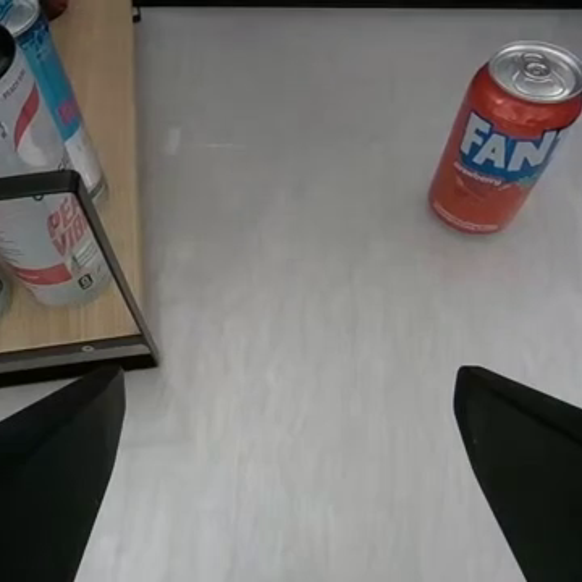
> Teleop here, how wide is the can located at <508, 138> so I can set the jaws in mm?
My estimate is 64mm.
